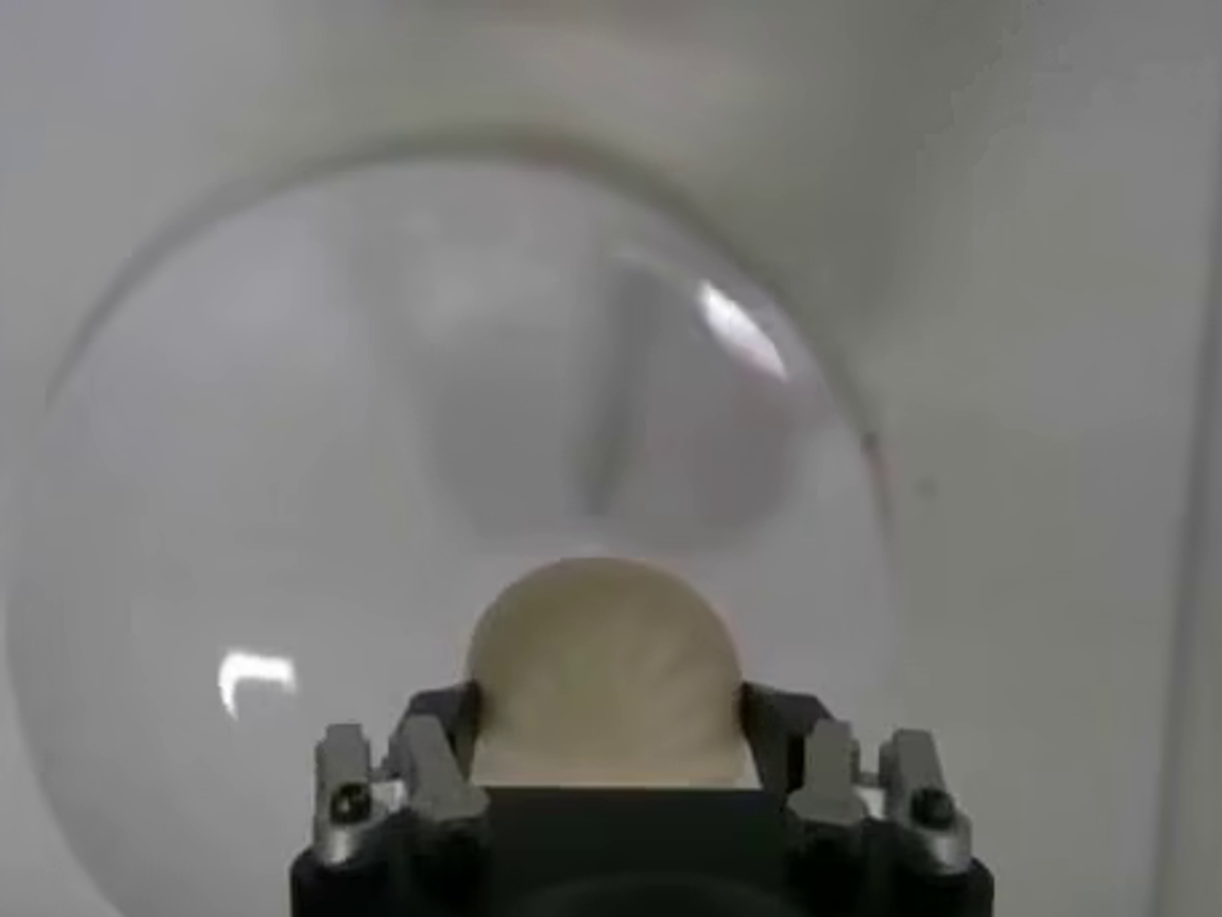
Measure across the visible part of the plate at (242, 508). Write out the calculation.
Physical span ~ 31.4 cm
Opposite edges: (18, 691), (811, 356)
Span in the image = sqrt((811 - 18)**2 + (691 - 356)**2) = 861 px
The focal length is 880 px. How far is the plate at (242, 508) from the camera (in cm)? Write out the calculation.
Distance from the camera = focal length * physical span / span in the image = 880 * 31.4 / 861 = 32.1 cm
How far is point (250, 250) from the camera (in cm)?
30.6
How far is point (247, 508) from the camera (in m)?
0.320
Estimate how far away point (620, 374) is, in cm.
33.1
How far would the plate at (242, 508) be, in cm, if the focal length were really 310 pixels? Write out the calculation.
Distance from the camera = focal length * physical span / span in the image = 310 * 31.4 / 861 = 11.3 cm
